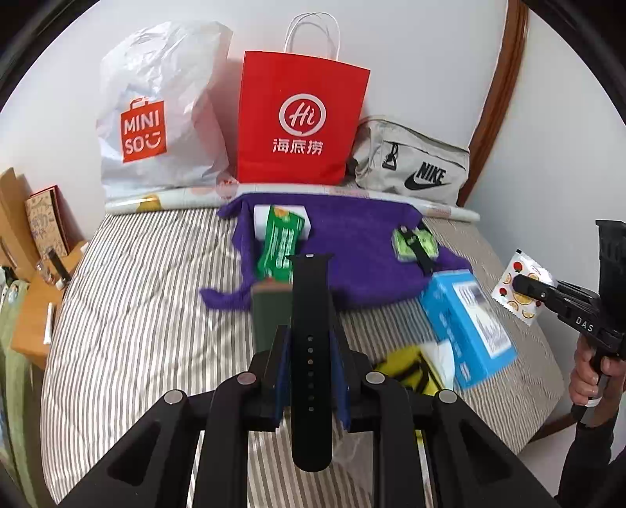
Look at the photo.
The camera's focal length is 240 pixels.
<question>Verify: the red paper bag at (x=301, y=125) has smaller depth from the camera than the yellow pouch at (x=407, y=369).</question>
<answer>No.</answer>
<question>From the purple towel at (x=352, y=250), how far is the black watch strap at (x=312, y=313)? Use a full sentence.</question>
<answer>A straight line from the purple towel at (x=352, y=250) to the black watch strap at (x=312, y=313) would be 258 mm long.</answer>
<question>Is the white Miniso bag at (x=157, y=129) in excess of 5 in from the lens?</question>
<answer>Yes.</answer>
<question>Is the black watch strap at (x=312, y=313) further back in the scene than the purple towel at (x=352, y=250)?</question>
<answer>No.</answer>
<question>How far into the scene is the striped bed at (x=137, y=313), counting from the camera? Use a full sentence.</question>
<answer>Seen from the camera, the striped bed at (x=137, y=313) lies at a depth of 235 mm.</answer>
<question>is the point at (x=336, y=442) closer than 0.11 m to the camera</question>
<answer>No.</answer>
